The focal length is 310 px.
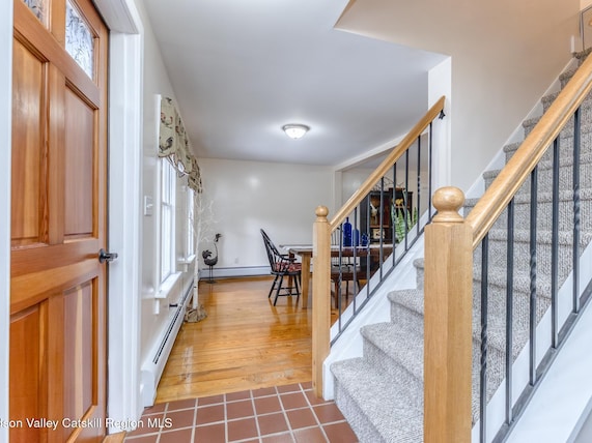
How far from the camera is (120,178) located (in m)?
1.53

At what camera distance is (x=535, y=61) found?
7.81ft

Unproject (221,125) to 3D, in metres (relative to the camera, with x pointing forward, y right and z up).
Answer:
(3.86, -0.92, 1.19)

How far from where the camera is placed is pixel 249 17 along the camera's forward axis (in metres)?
1.82

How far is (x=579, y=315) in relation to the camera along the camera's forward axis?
1.02 meters

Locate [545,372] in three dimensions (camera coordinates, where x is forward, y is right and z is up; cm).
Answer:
(97, 82, -49)

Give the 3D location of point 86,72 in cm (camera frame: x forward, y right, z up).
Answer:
(133, -88, 62)

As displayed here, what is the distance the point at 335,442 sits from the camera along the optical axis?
1447 mm

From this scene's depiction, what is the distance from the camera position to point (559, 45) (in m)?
2.41

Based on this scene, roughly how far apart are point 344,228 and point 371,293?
220cm

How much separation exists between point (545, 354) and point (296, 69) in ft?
7.66

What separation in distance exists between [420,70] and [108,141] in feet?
7.35

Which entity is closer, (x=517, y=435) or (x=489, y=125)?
(x=517, y=435)

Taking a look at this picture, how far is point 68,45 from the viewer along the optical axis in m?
1.21

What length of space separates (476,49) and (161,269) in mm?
2951

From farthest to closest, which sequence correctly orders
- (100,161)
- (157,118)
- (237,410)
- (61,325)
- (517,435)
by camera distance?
(157,118), (237,410), (100,161), (61,325), (517,435)

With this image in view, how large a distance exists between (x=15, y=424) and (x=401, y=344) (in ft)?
4.78

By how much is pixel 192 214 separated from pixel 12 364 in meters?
3.71

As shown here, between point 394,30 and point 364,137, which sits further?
point 364,137

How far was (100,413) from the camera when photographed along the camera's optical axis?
56.6 inches

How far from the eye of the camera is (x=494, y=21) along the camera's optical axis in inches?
86.5

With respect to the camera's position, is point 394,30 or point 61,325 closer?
point 61,325

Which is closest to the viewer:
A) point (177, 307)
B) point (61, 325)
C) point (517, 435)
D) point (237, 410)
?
point (517, 435)
